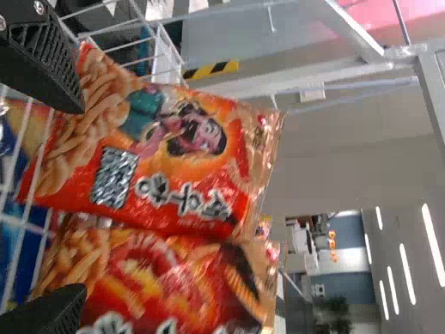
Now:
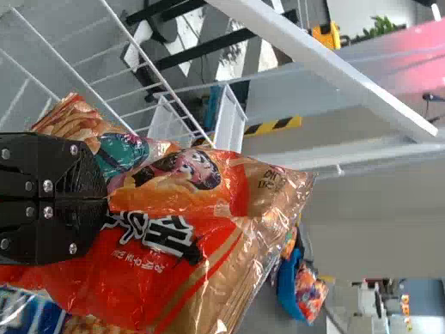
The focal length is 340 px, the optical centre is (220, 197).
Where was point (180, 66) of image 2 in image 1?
[106, 3]
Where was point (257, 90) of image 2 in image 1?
[191, 30]
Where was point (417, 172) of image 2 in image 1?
[346, 112]
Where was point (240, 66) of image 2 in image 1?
[169, 6]
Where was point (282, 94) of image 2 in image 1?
[217, 36]
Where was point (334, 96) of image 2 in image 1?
[269, 39]
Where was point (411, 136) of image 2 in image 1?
[363, 54]
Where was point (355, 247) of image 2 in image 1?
[292, 186]
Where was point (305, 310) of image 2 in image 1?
hidden
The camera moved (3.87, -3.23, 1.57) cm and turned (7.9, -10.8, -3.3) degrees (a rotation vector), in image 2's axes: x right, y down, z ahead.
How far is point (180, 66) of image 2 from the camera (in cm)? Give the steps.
Same point in image 1: (106, 3)
Lens distortion: small
With the camera's turn undone = (106, 3) rotated by (-7.9, 10.8, 3.3) degrees = (188, 63)
Parallax in x = 188 - 180 = 8 px, too small to triangulate
Depth by eye ~ 232.4 cm
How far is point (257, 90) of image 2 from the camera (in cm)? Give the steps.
Same point in image 1: (191, 30)
Lens distortion: small
With the camera's turn undone = (191, 30) rotated by (-7.9, 10.8, 3.3) degrees = (263, 85)
Parallax in x = 263 - 257 = 6 px, too small to triangulate
Depth by eye ~ 220.3 cm
